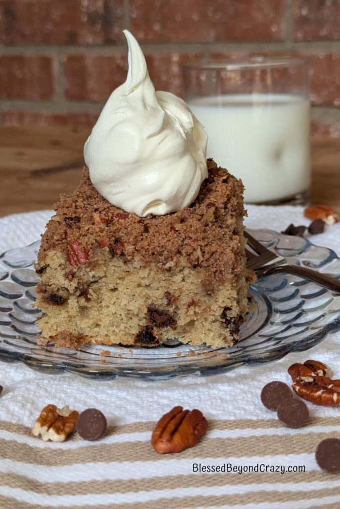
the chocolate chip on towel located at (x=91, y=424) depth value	372 millimetres.
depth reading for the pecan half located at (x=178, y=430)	364 millimetres.
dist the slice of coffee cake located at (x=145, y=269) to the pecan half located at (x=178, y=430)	87 millimetres.
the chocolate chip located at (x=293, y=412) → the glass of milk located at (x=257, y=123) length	249 millimetres.
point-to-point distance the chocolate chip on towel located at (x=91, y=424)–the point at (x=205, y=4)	503 millimetres.
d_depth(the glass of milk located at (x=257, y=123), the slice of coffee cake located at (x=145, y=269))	159 millimetres.
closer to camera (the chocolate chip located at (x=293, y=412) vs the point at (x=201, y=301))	The chocolate chip located at (x=293, y=412).
